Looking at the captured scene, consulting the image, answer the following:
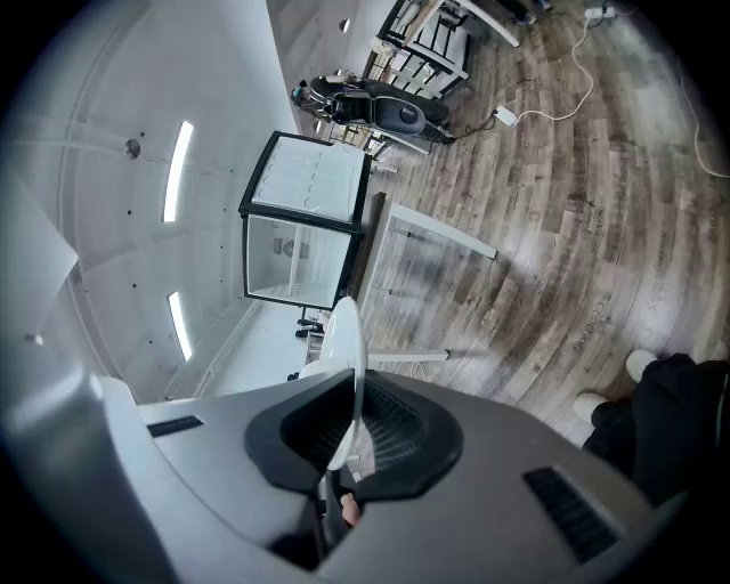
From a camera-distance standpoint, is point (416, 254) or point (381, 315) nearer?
point (416, 254)

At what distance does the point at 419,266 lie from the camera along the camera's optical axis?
1.575 m

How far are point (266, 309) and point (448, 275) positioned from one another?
20.978ft

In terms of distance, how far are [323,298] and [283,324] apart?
5.538 metres

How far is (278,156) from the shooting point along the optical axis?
0.543 meters

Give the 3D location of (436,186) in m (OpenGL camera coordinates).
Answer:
(0.702, 0.998, -1.463)

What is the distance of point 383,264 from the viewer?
2.368m

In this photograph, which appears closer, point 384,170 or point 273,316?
point 384,170

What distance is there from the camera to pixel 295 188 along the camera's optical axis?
564 millimetres

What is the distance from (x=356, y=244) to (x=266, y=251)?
0.484 meters

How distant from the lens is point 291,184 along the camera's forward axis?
55.9 centimetres

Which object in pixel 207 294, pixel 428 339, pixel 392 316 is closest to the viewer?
pixel 428 339

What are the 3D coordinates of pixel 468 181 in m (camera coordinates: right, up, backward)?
(0.796, 0.819, -1.076)

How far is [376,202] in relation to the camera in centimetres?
58.4

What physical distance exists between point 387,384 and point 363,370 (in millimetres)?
20

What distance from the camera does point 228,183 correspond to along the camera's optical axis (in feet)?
11.246

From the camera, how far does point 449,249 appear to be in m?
1.215

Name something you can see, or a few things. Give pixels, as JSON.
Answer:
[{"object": "plate", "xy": [348, 343]}]
